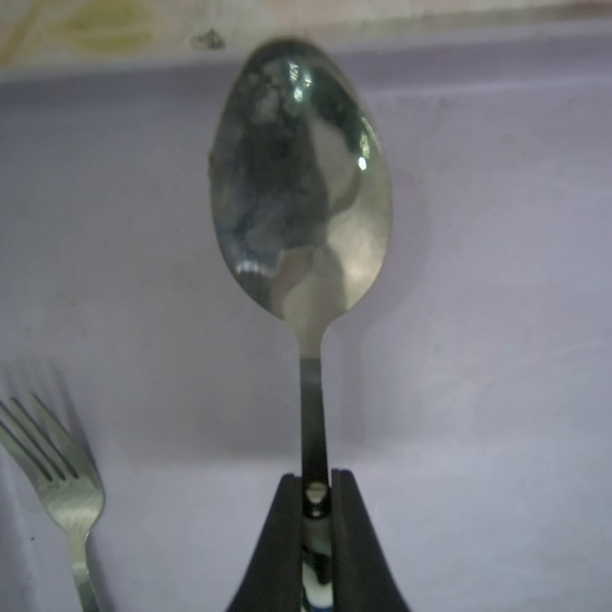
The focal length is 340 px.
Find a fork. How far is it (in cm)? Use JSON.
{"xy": [58, 468], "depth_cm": 12.0}
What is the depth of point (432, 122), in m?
0.10
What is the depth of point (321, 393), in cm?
10.2
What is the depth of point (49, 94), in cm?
9.8
